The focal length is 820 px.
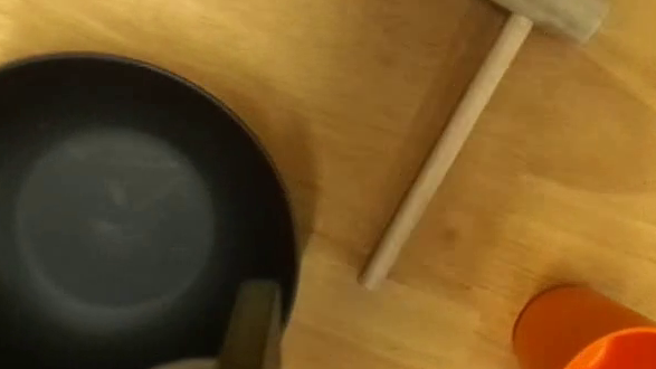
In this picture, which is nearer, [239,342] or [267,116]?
[239,342]

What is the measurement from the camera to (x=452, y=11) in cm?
39.5

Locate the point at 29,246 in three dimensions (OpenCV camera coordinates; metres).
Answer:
(-0.145, 0.030, 0.402)

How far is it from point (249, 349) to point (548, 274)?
326 mm

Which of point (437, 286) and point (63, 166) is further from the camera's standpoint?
point (437, 286)

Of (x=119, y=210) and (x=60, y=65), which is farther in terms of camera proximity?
(x=119, y=210)

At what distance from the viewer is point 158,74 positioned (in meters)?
0.334

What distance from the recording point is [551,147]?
41.2cm

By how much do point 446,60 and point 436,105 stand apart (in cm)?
2.2

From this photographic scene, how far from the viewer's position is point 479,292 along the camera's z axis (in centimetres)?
42.7

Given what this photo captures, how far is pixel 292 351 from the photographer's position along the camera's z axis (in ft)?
1.402

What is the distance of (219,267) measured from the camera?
0.403m

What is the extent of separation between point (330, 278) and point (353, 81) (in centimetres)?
10.1

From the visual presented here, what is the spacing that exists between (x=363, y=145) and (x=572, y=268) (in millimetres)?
130

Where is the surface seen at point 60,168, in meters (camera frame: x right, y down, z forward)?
(-0.126, -0.007, 0.394)

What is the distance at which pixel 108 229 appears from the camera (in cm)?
40.3

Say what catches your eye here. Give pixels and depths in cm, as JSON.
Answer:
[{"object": "small wooden mallet", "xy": [446, 154], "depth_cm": 39.6}]

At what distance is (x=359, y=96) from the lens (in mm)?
400
